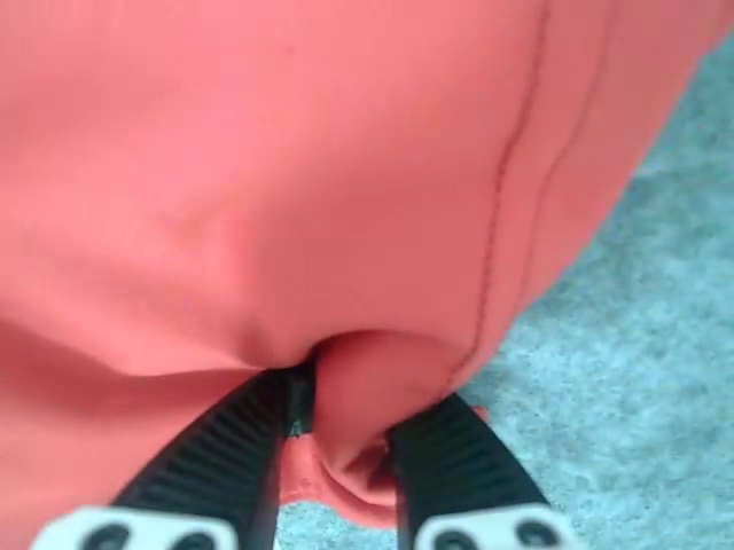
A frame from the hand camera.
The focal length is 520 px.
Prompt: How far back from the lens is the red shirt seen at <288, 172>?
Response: 105 millimetres

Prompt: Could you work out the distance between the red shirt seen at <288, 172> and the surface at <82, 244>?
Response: 52 millimetres

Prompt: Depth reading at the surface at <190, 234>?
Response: 115 millimetres

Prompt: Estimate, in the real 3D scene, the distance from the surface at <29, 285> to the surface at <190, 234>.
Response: 43 millimetres

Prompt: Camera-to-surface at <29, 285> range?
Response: 123 millimetres

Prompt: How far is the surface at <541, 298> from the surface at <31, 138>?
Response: 113 millimetres

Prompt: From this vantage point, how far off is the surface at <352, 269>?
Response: 113 millimetres

